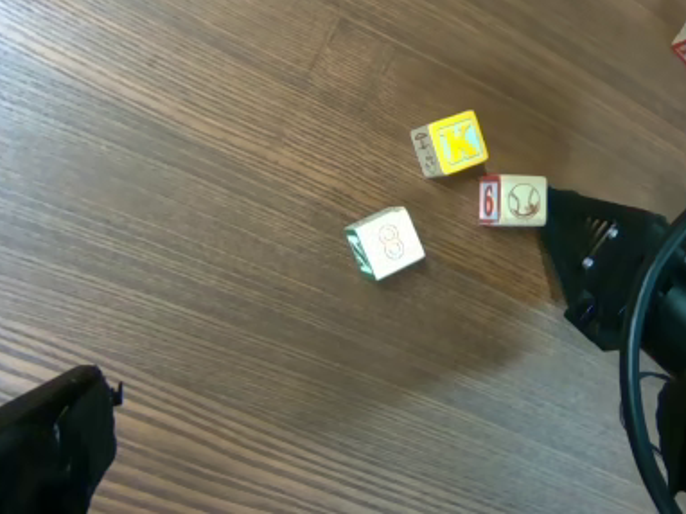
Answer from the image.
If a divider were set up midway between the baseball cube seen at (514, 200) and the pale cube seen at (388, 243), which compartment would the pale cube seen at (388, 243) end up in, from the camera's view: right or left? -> left
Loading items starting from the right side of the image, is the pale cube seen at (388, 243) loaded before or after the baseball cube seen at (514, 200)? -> after
